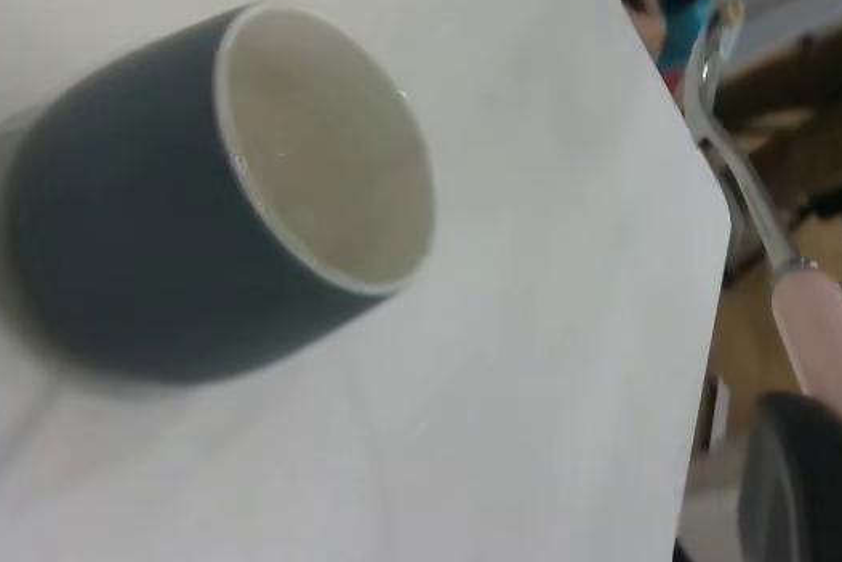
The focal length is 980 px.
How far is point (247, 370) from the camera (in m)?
0.275
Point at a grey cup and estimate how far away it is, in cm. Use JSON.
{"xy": [220, 197], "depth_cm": 21.9}
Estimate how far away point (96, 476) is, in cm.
26.6
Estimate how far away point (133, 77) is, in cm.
24.0
